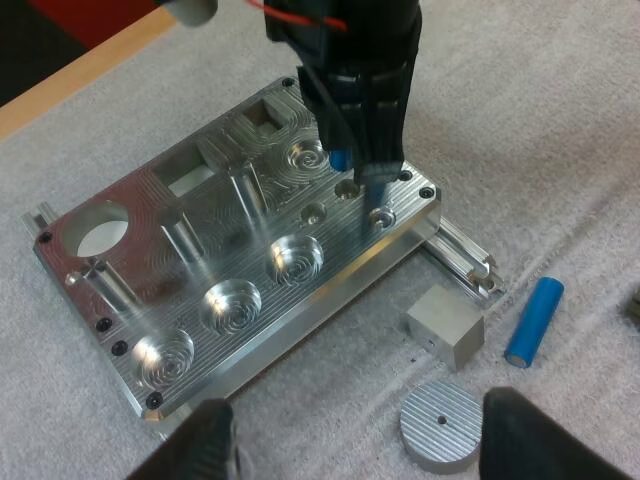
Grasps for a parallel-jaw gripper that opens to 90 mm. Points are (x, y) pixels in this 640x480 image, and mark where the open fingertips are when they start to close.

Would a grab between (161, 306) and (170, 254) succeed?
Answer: No

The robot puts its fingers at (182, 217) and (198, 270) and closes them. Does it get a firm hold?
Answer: Yes

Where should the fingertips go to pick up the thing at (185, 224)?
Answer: [[141, 264], [231, 223]]

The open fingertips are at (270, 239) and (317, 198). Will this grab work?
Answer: No

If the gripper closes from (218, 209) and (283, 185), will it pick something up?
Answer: Yes

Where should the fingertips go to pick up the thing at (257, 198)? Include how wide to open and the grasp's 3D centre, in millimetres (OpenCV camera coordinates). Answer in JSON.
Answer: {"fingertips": [[242, 225], [257, 170]], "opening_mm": 48, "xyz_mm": [-57, -37, 423]}

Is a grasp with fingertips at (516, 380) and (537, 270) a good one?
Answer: Yes

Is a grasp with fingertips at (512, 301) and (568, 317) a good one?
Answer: Yes

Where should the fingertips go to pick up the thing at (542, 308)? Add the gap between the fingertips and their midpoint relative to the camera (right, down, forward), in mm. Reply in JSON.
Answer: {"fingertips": [[505, 312], [563, 336]], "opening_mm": 40, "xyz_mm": [138, 50, 417]}

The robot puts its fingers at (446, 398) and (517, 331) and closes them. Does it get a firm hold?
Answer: No

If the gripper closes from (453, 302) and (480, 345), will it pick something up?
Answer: No

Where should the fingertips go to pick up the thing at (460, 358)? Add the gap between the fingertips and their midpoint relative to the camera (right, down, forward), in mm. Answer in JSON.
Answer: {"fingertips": [[397, 299], [490, 379]], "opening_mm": 84, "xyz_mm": [74, 59, 413]}

